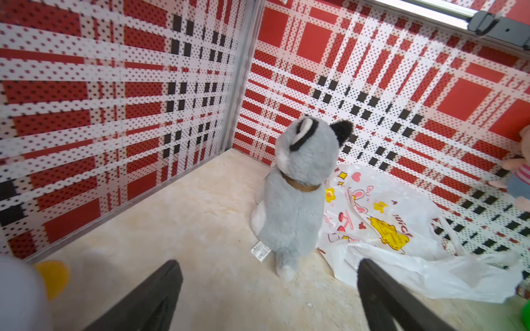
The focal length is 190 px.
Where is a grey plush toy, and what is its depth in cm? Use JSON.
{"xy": [286, 221], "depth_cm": 29.9}
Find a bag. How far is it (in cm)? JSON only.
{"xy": [379, 216], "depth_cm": 43.4}
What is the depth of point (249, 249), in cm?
31.9
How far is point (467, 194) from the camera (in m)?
0.488
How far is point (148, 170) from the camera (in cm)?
38.2
